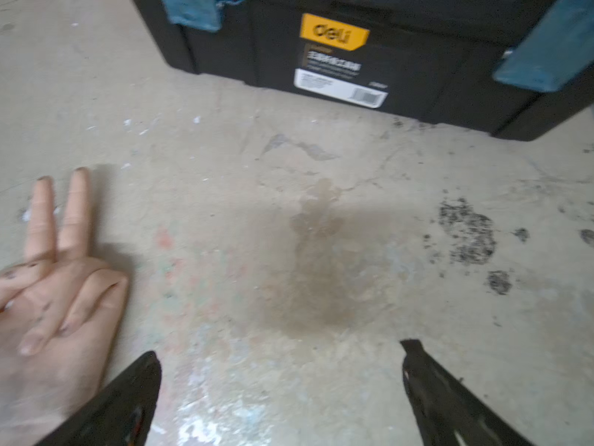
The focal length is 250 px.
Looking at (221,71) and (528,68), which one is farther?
(221,71)

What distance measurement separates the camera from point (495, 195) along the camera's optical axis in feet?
0.800

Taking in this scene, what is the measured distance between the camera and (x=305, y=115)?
261mm

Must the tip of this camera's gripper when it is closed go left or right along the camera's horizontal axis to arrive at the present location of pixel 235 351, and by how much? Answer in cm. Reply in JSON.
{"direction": "left", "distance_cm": 4.3}

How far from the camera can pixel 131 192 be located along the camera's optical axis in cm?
22.5

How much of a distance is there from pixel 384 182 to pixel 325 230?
0.073 m

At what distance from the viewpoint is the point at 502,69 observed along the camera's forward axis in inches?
7.39

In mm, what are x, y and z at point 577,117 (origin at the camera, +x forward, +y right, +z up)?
(277, 290, 102)

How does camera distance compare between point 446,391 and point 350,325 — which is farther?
point 350,325

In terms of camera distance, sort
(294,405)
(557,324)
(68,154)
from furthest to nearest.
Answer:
1. (68,154)
2. (557,324)
3. (294,405)

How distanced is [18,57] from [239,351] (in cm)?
39.5

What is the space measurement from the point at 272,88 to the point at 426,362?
0.260 m

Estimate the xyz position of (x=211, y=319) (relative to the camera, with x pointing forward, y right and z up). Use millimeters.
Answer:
(196, -69, -72)

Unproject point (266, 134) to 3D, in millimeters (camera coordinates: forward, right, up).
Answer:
(252, -32, 83)

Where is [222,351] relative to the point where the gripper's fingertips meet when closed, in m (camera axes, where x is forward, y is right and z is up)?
(0.094, -0.052, -0.042)

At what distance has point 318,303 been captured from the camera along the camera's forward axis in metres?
0.205

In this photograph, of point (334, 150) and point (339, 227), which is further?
point (334, 150)

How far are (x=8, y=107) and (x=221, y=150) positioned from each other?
23.8 cm

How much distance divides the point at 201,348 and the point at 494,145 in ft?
1.062

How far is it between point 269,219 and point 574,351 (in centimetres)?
25.7

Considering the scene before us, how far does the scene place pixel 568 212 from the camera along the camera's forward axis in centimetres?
24.3

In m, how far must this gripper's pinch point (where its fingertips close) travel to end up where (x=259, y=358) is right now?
0.108

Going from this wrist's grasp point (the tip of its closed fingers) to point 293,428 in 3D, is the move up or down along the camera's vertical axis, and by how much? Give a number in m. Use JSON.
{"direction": "down", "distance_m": 0.086}

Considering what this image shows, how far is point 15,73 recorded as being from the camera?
0.261 m

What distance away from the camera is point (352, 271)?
214mm

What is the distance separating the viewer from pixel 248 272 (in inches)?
8.22

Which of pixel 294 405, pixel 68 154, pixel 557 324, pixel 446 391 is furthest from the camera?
pixel 68 154
